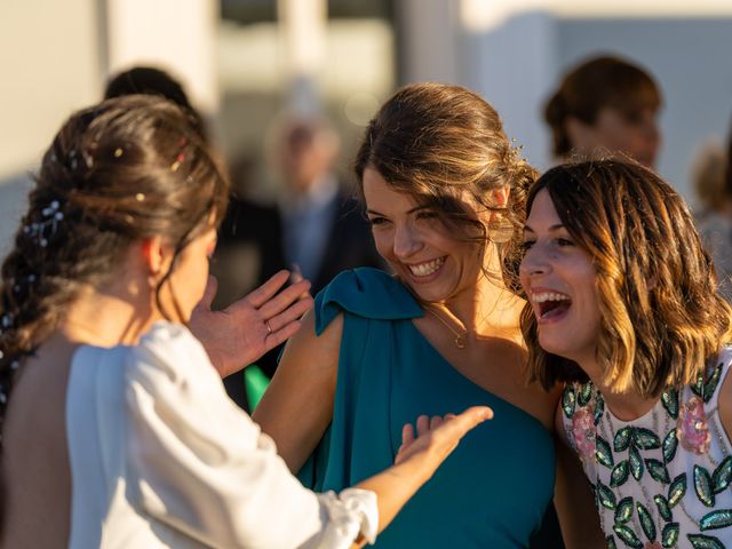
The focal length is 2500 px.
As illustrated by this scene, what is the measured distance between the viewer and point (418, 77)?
13.6 metres

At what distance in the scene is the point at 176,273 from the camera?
13.4 ft

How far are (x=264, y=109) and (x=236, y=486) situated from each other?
33.6ft

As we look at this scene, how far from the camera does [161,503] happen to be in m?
3.85

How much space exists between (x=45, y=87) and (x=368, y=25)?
2.51m

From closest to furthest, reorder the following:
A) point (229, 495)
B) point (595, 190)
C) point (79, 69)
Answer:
point (229, 495) < point (595, 190) < point (79, 69)

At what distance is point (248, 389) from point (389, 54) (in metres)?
8.11

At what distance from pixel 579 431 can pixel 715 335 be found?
0.41m

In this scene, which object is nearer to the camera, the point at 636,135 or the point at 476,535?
the point at 476,535

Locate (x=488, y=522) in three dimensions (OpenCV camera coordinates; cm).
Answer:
(25, 50, 510)

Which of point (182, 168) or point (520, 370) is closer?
point (182, 168)

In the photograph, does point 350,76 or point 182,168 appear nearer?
point 182,168

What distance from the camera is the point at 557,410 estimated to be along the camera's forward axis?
5.44m

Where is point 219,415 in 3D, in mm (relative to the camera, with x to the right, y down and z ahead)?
(-229, 220, 3891)

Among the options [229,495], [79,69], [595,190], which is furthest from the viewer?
[79,69]

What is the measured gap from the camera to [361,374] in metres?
5.21

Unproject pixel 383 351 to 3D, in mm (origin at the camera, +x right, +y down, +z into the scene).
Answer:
(37, 163, 5279)

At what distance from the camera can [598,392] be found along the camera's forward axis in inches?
205

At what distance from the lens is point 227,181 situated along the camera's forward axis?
4.37 m

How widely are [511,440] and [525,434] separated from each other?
5 cm

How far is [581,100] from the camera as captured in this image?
8.31 m

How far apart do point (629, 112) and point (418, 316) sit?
9.93 feet

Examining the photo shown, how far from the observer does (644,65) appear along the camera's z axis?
1311 cm
